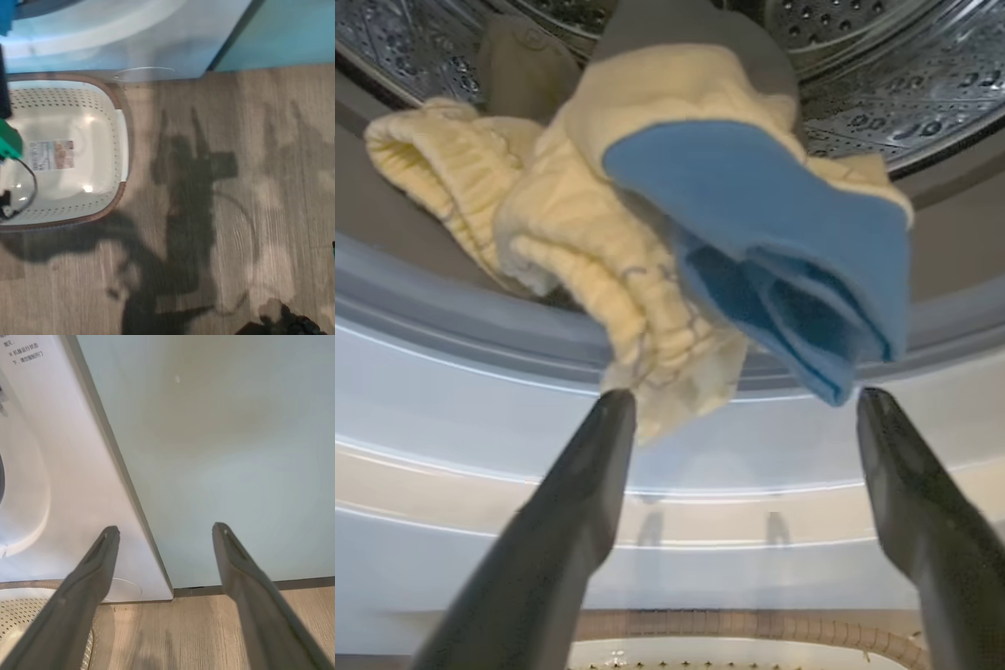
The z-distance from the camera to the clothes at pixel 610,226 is 117 mm.
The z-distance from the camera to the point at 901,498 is 79 mm.
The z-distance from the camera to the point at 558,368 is 189 mm.
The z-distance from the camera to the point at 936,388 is 181 mm.
